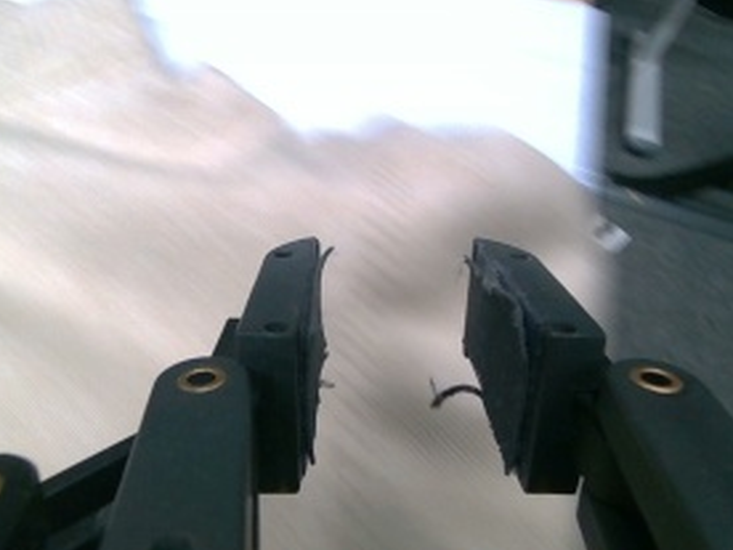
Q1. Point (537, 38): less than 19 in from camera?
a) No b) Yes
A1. b

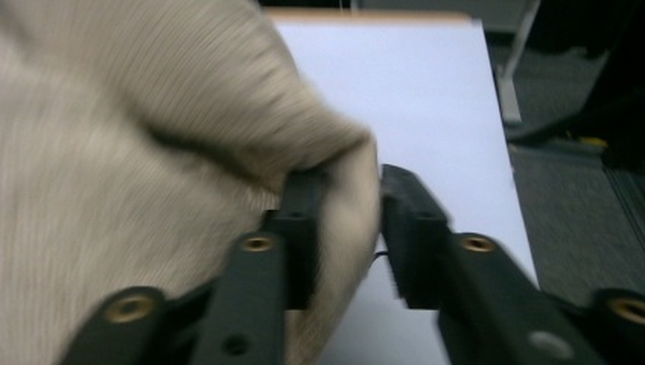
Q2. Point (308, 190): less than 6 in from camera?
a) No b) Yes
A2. b

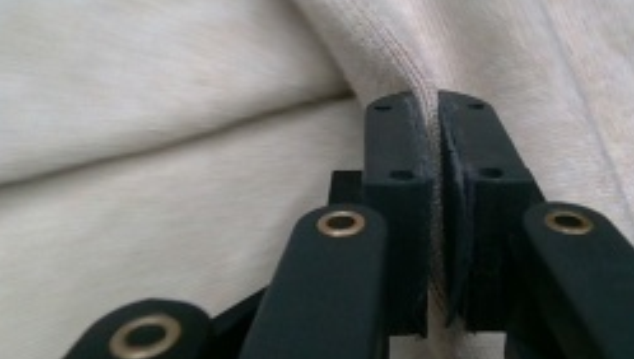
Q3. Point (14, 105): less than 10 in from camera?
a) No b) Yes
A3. b

